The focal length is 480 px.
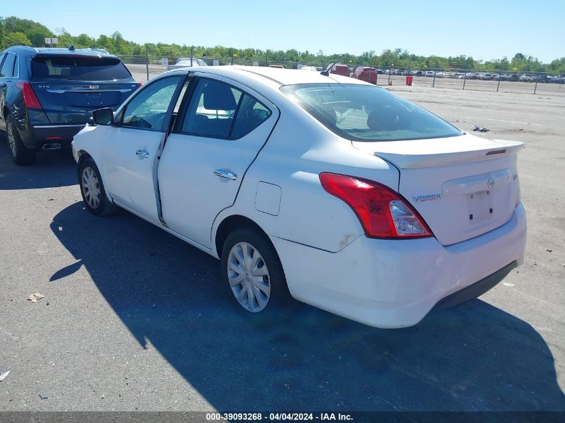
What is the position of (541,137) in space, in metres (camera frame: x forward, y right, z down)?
(12.26, 6.66, -1.91)

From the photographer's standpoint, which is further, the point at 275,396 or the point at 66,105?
the point at 66,105

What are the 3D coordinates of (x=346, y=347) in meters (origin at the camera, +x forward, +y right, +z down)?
(3.22, 0.43, 0.92)

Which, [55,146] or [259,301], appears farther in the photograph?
[55,146]

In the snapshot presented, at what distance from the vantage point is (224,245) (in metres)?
3.56

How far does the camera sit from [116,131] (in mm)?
4883

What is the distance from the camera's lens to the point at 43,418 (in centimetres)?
254

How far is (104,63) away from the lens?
26.1 feet

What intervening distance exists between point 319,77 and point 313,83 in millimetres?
276

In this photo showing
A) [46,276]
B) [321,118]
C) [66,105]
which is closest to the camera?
[321,118]

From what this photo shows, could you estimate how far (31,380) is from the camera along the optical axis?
2.84m

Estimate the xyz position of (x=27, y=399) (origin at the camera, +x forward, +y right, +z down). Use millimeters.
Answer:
(2680, -1430, 1059)

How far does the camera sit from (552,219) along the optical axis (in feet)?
19.0

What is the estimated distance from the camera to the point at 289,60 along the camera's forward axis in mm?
44406

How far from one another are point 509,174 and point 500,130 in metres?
11.0

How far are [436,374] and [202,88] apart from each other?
2.81 metres

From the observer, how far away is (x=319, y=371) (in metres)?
2.96

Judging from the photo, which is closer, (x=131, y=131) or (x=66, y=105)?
(x=131, y=131)

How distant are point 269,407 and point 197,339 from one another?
0.83 metres

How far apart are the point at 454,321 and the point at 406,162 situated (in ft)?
5.15

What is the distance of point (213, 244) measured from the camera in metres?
3.72

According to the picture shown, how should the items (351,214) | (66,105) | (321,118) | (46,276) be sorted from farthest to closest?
(66,105) → (46,276) → (321,118) → (351,214)

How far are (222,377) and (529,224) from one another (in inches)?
171
